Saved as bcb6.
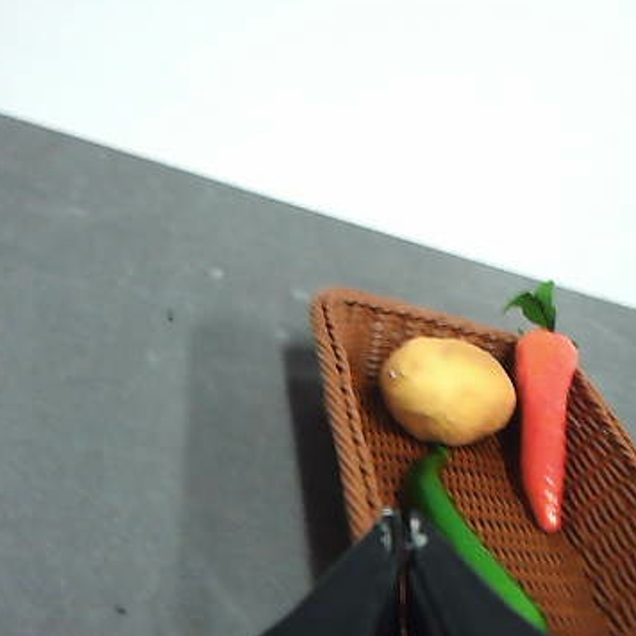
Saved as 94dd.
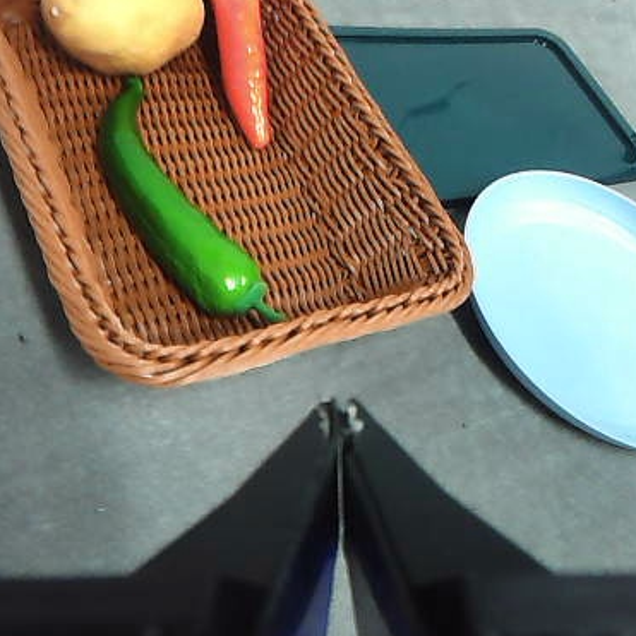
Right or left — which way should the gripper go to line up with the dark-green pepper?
left
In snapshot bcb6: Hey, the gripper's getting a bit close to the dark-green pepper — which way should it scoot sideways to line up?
right
